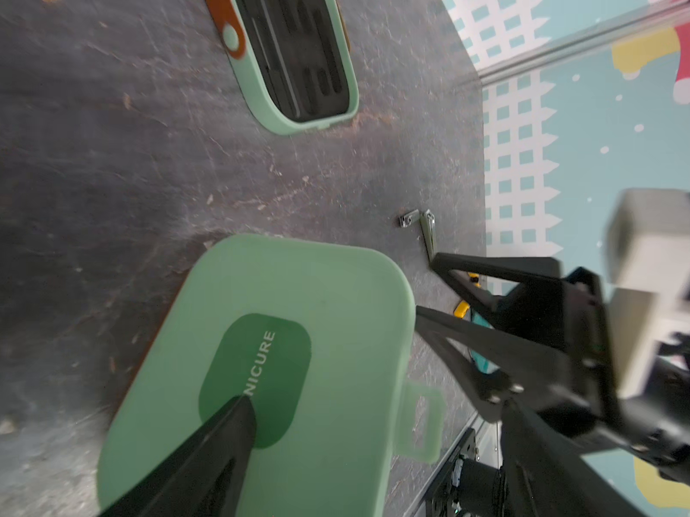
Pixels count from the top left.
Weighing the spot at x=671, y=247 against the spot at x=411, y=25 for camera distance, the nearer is the spot at x=671, y=247.
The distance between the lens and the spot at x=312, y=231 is 23.3 centimeters.
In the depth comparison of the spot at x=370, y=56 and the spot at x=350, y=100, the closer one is the spot at x=350, y=100.
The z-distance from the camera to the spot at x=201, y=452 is 7.6 centimeters.
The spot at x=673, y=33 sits 46.1 centimeters from the camera.
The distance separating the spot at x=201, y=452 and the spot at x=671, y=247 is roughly 15.9 centimeters.
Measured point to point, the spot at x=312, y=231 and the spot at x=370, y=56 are 20.1 centimeters apart.
